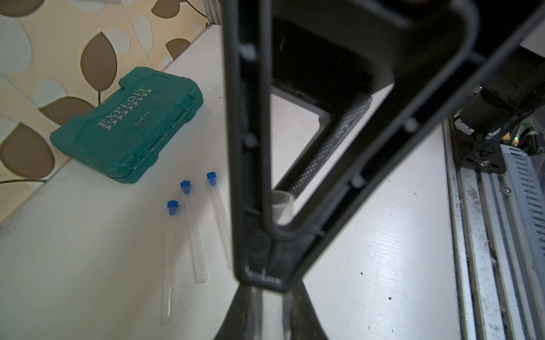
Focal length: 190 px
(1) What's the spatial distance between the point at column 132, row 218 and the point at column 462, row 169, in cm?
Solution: 57 cm
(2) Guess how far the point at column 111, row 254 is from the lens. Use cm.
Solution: 29 cm
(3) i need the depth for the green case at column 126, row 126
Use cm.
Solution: 36 cm
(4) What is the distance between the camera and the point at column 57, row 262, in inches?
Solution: 12 in
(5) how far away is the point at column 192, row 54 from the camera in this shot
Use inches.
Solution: 23 in
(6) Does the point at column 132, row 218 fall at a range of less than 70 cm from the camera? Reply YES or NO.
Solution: YES
